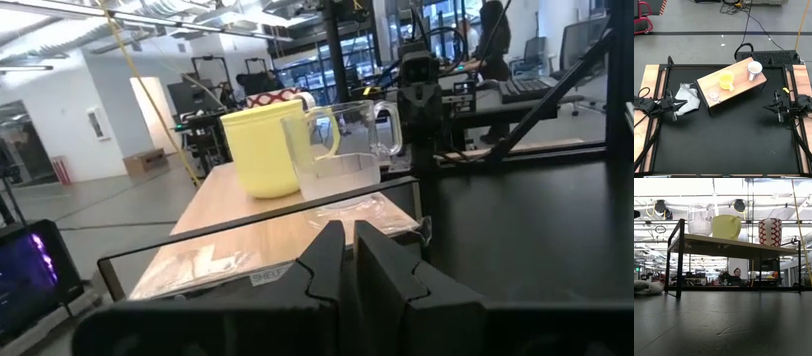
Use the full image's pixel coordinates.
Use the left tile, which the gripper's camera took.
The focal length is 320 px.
Q: Which way is the yellow mug at [259, 150] from the fingertips, left or right, and how far?
A: Left: 6.7 centimetres.
Q: Going 10 centimetres along the direction the fingers point: short of the yellow mug at [259, 150] still?
A: Yes.
